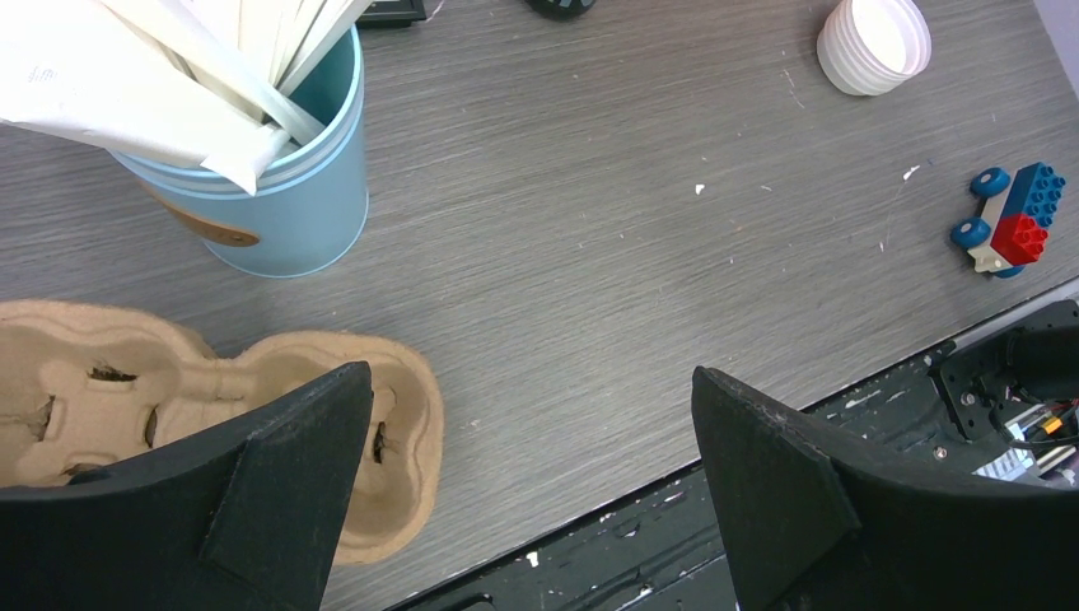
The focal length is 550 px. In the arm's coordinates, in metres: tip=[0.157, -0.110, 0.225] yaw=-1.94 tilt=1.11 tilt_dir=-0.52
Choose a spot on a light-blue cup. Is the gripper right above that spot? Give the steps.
Light-blue cup: at (283, 232)
Where the gripper would land: (438, 405)
Offset right in the picture ≈ -0.087 m
Offset up in the picture ≈ 0.078 m
Picture right, in the arm's axes = (cos(yaw), sin(yaw)) = (cos(-1.94), sin(-1.94)) = (-0.361, -0.933)
Picture up, in the arm's axes = (-sin(yaw), cos(yaw)) = (0.933, -0.361)
Move = offset right × picture right + offset up × picture up = -0.087 × (-0.361, -0.933) + 0.078 × (0.933, -0.361) = (0.104, 0.053) m
Target = tip + move = (0.157, -0.110) + (0.104, 0.053) = (0.261, -0.057) m
Distance to move = √(0.104² + 0.053²) = 0.117 m
Lined up (within 0.02 m)? 0.117 ≥ 0.02, so no
